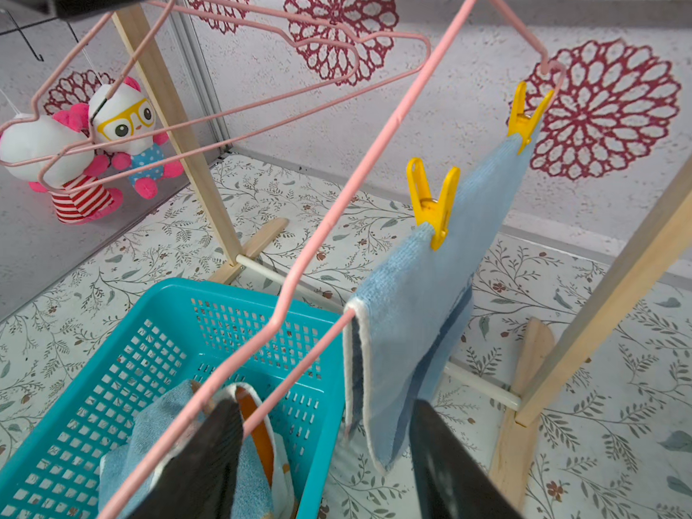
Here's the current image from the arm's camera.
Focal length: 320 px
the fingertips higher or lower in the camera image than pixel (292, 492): Higher.
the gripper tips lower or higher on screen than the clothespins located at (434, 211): Lower.
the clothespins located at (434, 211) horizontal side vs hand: Right.
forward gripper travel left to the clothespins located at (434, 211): 11.9 cm.
